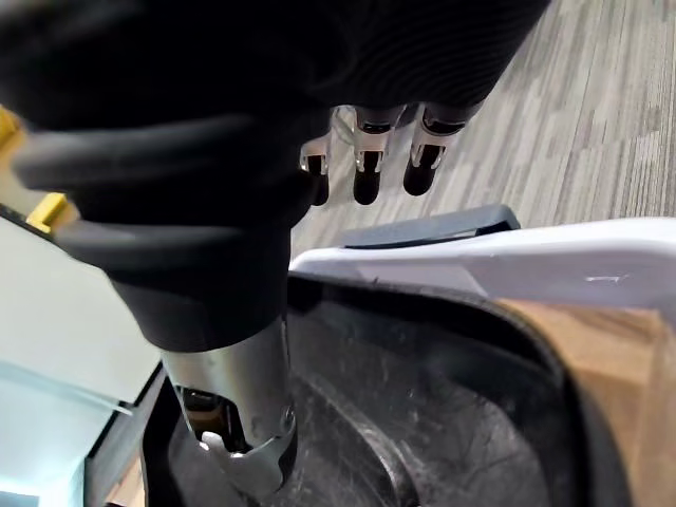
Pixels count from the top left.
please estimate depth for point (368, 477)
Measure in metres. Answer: 0.154 metres.
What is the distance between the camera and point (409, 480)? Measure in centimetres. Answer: 14.4 centimetres.
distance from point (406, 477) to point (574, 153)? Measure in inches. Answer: 37.7 inches.
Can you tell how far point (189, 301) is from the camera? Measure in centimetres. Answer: 6.1 centimetres.
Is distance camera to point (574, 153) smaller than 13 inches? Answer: No.
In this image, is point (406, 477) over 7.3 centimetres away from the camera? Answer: Yes.
